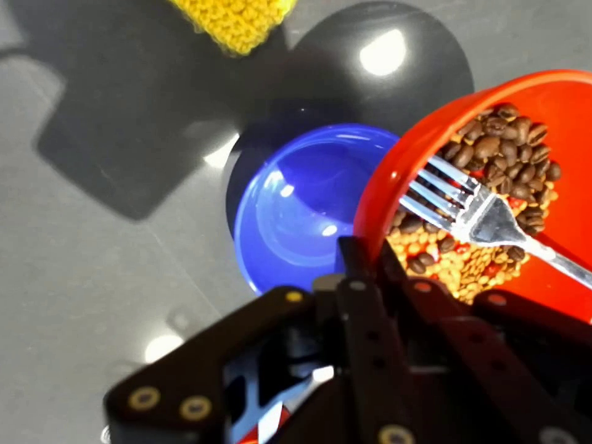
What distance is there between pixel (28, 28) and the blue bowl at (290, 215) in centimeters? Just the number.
19.6

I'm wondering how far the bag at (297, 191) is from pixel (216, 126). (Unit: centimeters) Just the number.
Not in view

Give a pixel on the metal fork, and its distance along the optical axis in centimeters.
(497, 225), 19.4 cm

